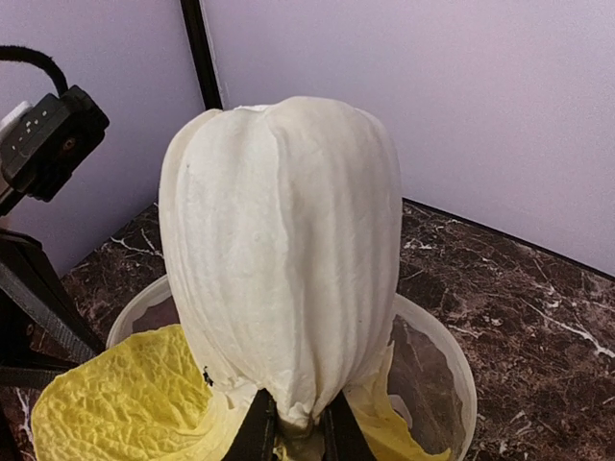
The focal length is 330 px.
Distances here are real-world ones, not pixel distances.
Can you measure pixel 64,186 to pixel 84,67? -> 22.8 cm
How far from pixel 328,265 is pixel 173,86? -> 72.8 cm
Estimate the camera's range to pixel 531,376. -> 30.0 cm
Please determine whether pixel 328,265 is closer to the camera than pixel 157,168. Return a boolean. -> true
Depth of pixel 278,251 from the viewer? -> 6.7 cm
Of pixel 173,86 and pixel 84,67, is the latter farther from the camera? Return a boolean. -> false
Depth reading at pixel 64,186? -> 51.5 cm
